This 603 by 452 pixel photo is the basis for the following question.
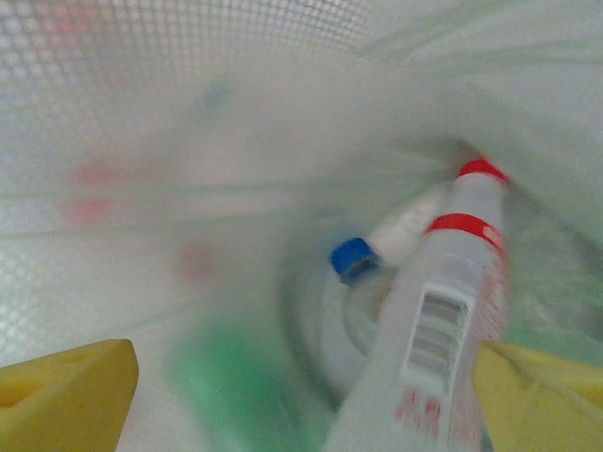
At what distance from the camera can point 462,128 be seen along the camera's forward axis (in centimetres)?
26.5

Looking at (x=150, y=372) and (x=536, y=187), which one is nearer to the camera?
(x=536, y=187)

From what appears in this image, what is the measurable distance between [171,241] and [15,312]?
17.2 centimetres

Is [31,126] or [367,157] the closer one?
[367,157]

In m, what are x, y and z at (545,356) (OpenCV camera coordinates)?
(0.054, 0.029, 0.081)

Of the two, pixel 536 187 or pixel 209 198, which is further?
pixel 209 198

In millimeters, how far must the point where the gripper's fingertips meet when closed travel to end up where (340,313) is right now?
188

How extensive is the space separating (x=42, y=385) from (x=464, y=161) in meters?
0.266

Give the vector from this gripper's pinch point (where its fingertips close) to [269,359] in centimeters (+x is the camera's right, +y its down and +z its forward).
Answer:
(-2.5, 7.0, 19.4)

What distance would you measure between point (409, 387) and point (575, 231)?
0.603 ft

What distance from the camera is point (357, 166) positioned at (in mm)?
284

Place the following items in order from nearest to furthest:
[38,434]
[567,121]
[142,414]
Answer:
1. [38,434]
2. [567,121]
3. [142,414]

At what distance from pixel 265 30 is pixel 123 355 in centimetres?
29.6

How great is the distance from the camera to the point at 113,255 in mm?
333

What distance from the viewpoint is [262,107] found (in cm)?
30.8

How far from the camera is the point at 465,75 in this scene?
0.876 feet

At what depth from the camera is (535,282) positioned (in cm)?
24.6

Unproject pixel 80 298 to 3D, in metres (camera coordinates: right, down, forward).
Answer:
(-0.203, 0.068, 0.340)

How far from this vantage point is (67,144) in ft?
1.086

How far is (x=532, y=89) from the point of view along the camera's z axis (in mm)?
255

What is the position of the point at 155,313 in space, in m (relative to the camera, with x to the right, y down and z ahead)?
(-0.125, 0.076, 0.321)

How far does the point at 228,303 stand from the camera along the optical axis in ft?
0.995

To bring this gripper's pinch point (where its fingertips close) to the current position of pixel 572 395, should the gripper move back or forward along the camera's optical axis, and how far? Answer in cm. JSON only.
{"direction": "back", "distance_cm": 3.0}

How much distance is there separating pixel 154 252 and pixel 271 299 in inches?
4.52

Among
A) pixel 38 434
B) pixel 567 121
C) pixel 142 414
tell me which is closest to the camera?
pixel 38 434

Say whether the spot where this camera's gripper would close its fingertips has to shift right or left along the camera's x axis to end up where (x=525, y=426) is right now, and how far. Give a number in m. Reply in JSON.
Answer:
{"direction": "right", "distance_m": 0.044}
